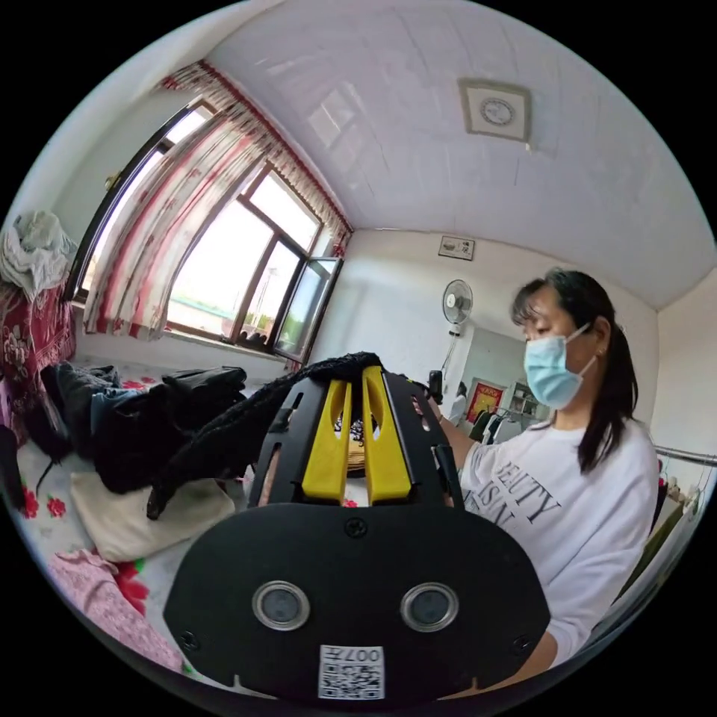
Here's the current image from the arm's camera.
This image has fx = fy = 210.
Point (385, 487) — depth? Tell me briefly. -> Maybe 6.3 centimetres.
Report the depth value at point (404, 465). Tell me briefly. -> Depth: 6.9 centimetres.
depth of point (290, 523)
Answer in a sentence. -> It's 4.5 centimetres away.
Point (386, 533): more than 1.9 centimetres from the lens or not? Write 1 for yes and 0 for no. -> 1
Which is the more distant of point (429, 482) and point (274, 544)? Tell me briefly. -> Point (429, 482), I'd say.
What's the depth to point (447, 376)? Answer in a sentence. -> The depth is 216.3 centimetres.
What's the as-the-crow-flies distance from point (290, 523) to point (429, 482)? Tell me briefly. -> Straight line: 4.6 centimetres.
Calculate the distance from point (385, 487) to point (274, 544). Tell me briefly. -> Approximately 3.8 centimetres.
